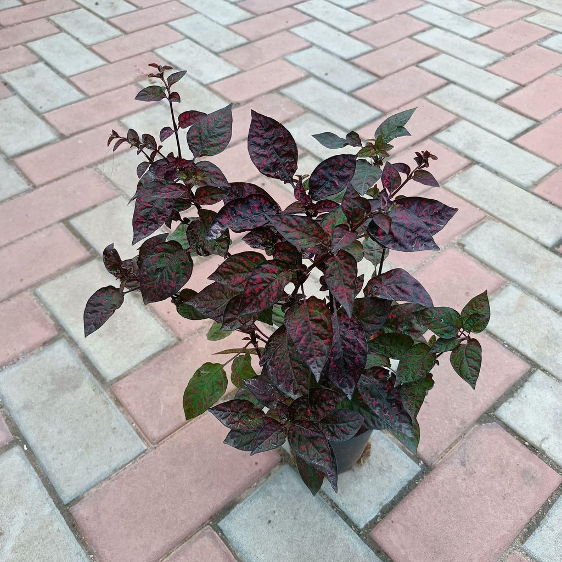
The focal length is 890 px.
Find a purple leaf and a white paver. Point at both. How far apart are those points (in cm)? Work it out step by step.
Purple leaf: at (272, 148), depth ~ 77.3 cm
White paver: at (117, 330), depth ~ 122.9 cm
Difference in the image plane ~ 28.4 cm
Depth difference = 122.9 - 77.3 = 45.6 cm
Straight-line distance = sqrt(difference in the image plane**2 + depth difference**2) = sqrt(28.4**2 + 45.6**2) = 53.7 cm
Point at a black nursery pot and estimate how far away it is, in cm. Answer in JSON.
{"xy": [350, 450], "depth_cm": 100.1}
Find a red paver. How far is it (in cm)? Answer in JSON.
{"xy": [171, 381], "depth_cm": 115.9}
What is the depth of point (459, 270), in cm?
131.2
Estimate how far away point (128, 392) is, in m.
1.148
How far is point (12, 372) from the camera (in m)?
1.169
